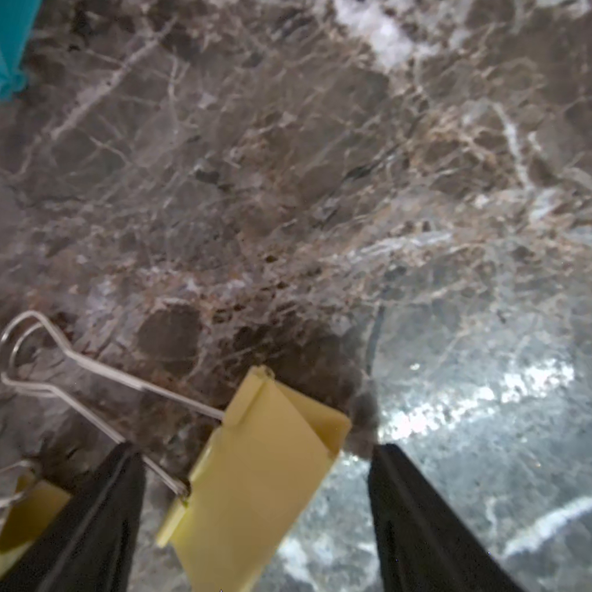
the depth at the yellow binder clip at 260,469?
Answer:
9 cm
